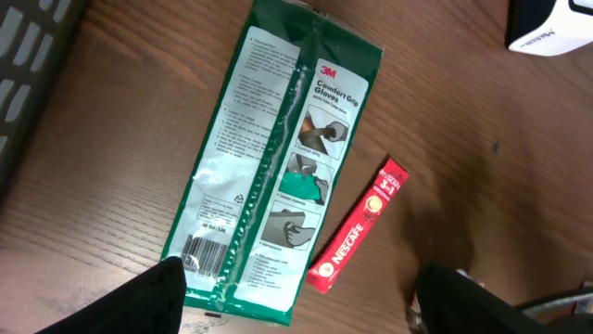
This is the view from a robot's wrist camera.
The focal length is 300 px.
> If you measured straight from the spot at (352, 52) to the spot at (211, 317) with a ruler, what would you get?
29.5 centimeters
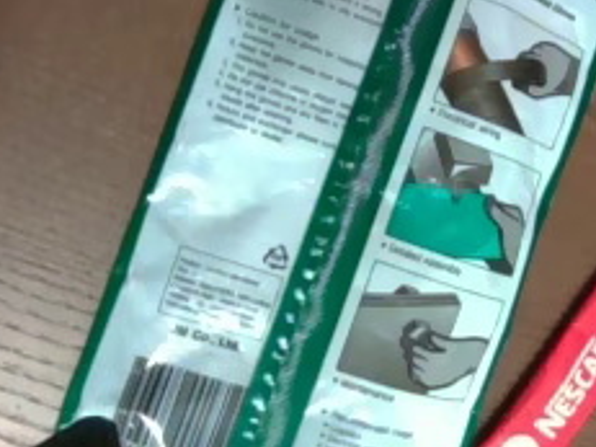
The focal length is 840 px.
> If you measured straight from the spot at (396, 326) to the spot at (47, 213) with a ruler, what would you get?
11.8 centimeters
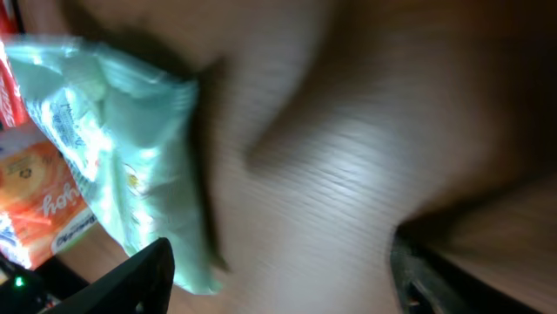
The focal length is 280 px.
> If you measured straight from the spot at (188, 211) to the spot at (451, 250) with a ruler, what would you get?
9.8 centimeters
